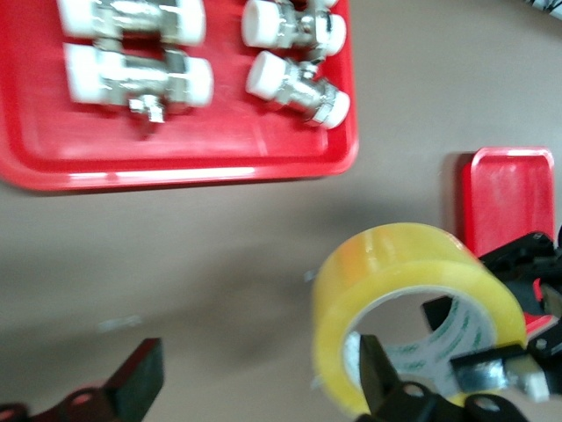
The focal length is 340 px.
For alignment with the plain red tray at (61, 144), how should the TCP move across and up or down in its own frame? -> left: 16.9 cm, up: 10.9 cm
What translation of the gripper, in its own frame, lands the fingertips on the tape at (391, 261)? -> right: 7.1 cm, up: 3.3 cm, forward: 3.3 cm
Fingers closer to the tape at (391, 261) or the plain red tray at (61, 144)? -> tape
